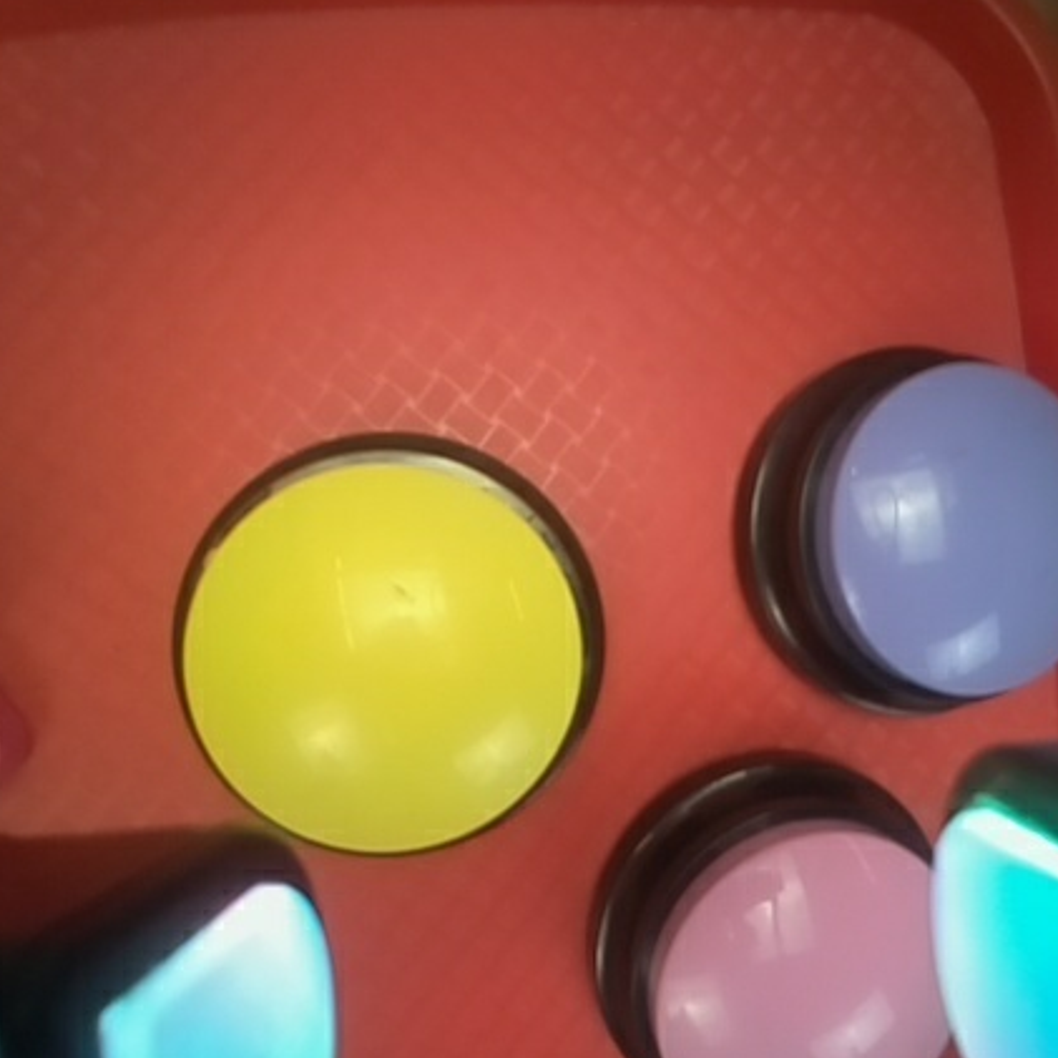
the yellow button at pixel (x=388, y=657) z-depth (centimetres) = 14.3
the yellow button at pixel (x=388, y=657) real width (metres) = 0.072
